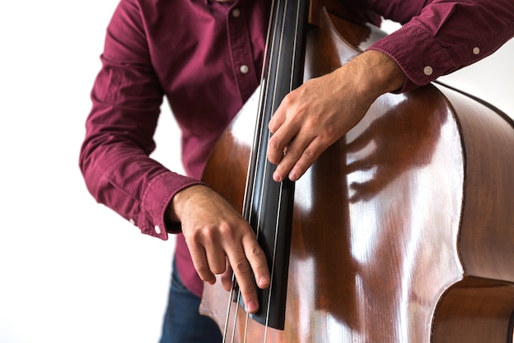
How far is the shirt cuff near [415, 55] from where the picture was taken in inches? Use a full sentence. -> The shirt cuff near [415, 55] is at a depth of 43.9 in.
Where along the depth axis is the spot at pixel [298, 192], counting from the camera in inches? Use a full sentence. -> Looking through the camera, the spot at pixel [298, 192] is about 47.4 in away.
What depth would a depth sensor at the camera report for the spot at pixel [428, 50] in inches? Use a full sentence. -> In camera coordinates, the spot at pixel [428, 50] has a depth of 44.1 in.
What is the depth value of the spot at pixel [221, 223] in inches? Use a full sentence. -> The depth of the spot at pixel [221, 223] is 45.9 in.
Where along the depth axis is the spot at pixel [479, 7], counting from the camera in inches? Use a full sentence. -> The spot at pixel [479, 7] sits 44.8 in from the camera.
